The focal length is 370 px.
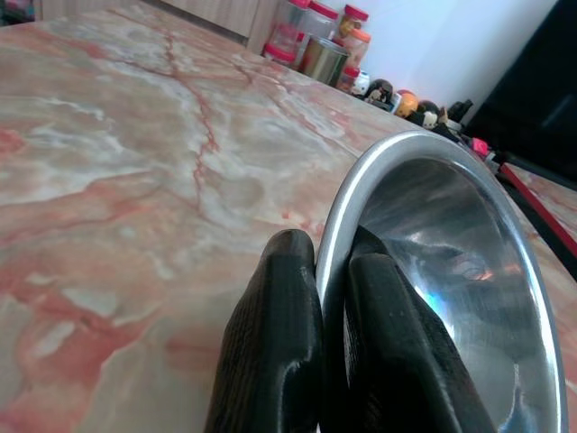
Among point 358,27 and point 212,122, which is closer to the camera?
point 212,122

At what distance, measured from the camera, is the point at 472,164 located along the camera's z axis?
0.137 m

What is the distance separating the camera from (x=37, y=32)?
0.497m

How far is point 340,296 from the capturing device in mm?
78

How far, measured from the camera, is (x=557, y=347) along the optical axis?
14.3 cm

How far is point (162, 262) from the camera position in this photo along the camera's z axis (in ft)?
0.889

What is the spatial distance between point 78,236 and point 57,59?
32.3cm

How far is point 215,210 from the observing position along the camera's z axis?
0.339 metres

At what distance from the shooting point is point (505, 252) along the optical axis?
5.93 inches

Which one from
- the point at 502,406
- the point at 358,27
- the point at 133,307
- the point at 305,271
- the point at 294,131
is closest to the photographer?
the point at 305,271

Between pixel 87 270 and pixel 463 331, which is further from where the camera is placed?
pixel 87 270

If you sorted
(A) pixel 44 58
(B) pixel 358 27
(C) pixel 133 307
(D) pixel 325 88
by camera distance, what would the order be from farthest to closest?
(B) pixel 358 27 > (D) pixel 325 88 > (A) pixel 44 58 > (C) pixel 133 307

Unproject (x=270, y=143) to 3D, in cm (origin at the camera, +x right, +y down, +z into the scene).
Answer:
(-2.7, -9.9, 49.3)

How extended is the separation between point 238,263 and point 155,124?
0.221 metres

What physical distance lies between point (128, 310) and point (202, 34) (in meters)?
0.744

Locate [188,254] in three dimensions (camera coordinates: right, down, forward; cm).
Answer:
(-8.0, 2.9, 28.6)

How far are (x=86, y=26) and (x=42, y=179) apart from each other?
16.55 inches

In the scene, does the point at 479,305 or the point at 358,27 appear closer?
the point at 479,305

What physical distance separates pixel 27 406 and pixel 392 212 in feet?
0.621

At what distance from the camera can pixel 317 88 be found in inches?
31.74

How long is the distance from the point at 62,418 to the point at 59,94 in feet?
1.141

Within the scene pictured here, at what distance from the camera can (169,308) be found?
0.797 feet

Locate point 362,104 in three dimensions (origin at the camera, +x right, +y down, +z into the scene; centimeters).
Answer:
(16.7, -26.5, 85.3)
